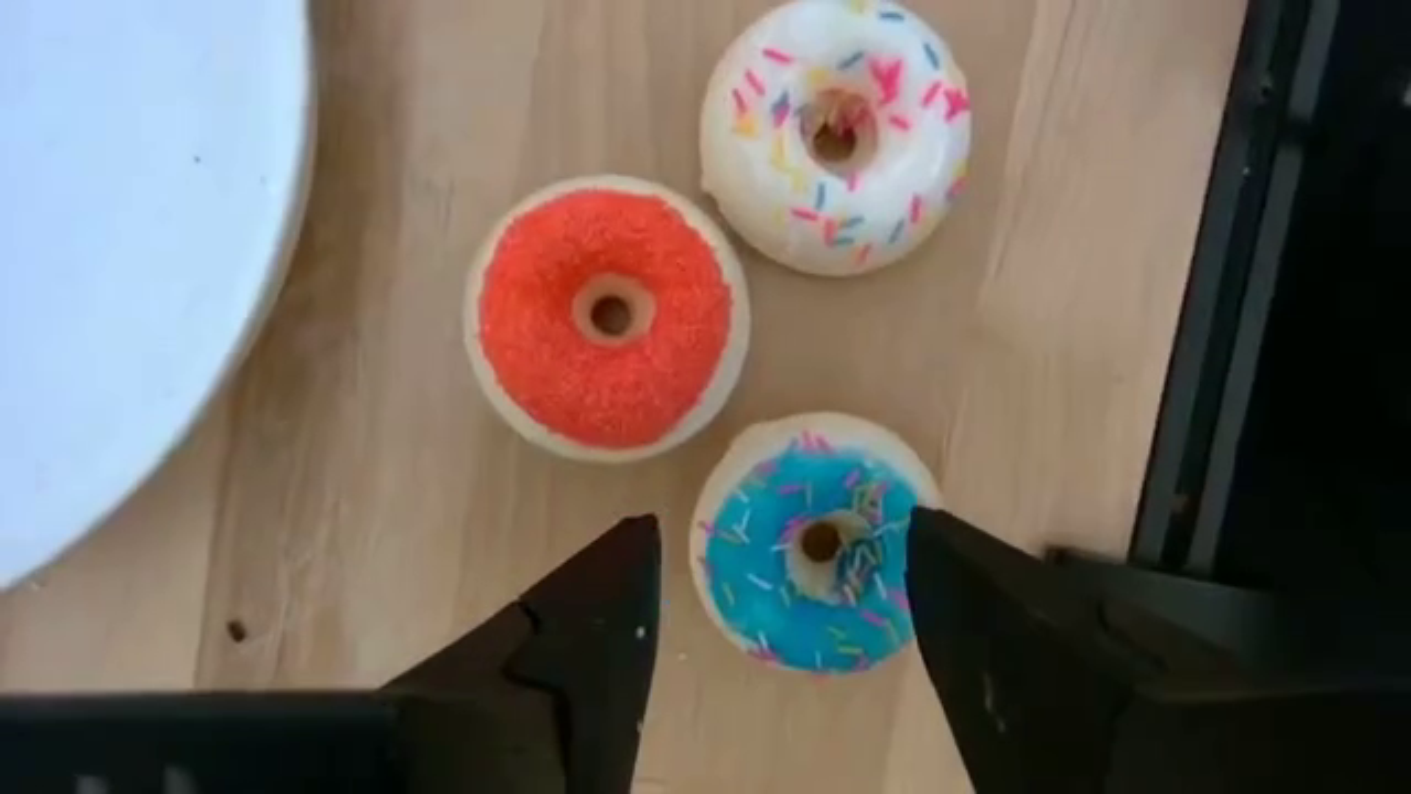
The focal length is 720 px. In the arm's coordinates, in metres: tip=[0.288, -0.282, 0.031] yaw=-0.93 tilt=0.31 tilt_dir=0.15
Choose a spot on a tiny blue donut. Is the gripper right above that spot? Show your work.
Tiny blue donut: pixel (816, 488)
Where the gripper would land: (749, 499)
Error right in the image: about 0.013 m
Error up in the image: about 0.002 m
Image right, in the arm's axes = (cos(yaw), sin(yaw)) = (cos(-0.93), sin(-0.93)) = (0.598, -0.802)
Image up, in the arm's axes = (-sin(yaw), cos(yaw)) = (0.802, 0.598)
Move = error right * image right + error up * image up = 0.013 * (0.598, -0.802) + 0.002 * (0.802, 0.598) = (0.009, -0.009) m
Target = tip + move = (0.288, -0.282) + (0.009, -0.009) = (0.297, -0.291) m
Distance to move = sqrt(0.009^2 + (-0.009)^2) = 0.013 m
Lined up (within 0.02 m)? 0.013 < 0.02, so yes
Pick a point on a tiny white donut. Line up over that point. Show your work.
Tiny white donut: pixel (834, 111)
Where the gripper would land: (749, 499)
Error right in the image: about 0.016 m
Error up in the image: about 0.070 m
Image right, in the arm's axes = (cos(yaw), sin(yaw)) = (cos(-0.93), sin(-0.93)) = (0.598, -0.802)
Image up, in the arm's axes = (-sin(yaw), cos(yaw)) = (0.802, 0.598)
Move = error right * image right + error up * image up = 0.016 * (0.598, -0.802) + 0.070 * (0.802, 0.598) = (0.066, 0.029) m
Target = tip + move = (0.288, -0.282) + (0.066, 0.029) = (0.354, -0.253) m
Distance to move = sqrt(0.066^2 + 0.029^2) = 0.072 m
Lined up to begin with (within 0.02 m)? 0.072 >= 0.02, so no
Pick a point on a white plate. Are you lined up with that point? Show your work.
White plate: pixel (155, 87)
Where the gripper would land: (749, 499)
Error right in the image: about -0.105 m
Error up in the image: about 0.073 m
Image right, in the arm's axes = (cos(yaw), sin(yaw)) = (cos(-0.93), sin(-0.93)) = (0.598, -0.802)
Image up, in the arm's axes = (-sin(yaw), cos(yaw)) = (0.802, 0.598)
Move = error right * image right + error up * image up = -0.105 * (0.598, -0.802) + 0.073 * (0.802, 0.598) = (-0.004, 0.128) m
Target = tip + move = (0.288, -0.282) + (-0.004, 0.128) = (0.284, -0.154) m
Distance to move = sqrt((-0.004)^2 + 0.128^2) = 0.128 m
Lined up (within 0.02 m)? 0.128 >= 0.02, so no
